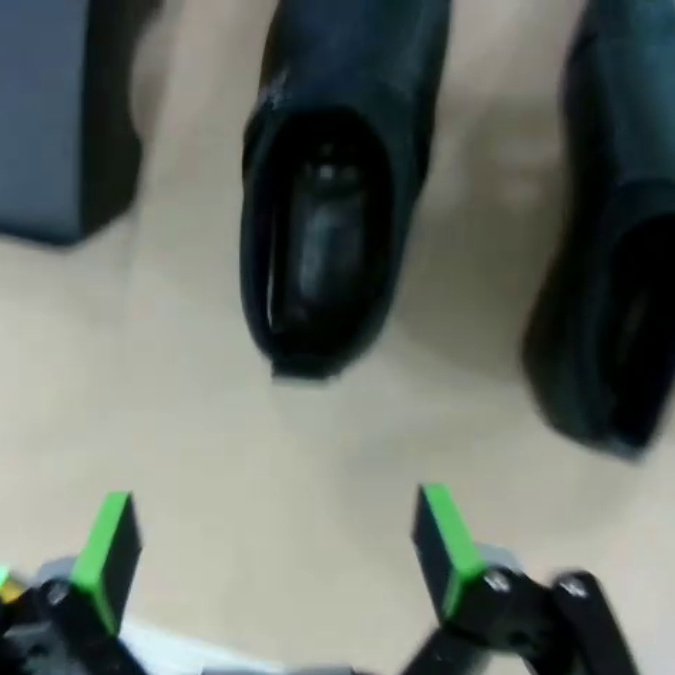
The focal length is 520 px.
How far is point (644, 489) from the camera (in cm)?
28.5
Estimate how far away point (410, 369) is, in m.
0.295
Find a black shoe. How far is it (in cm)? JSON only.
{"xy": [341, 128], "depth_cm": 17.9}
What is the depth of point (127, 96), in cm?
25.2
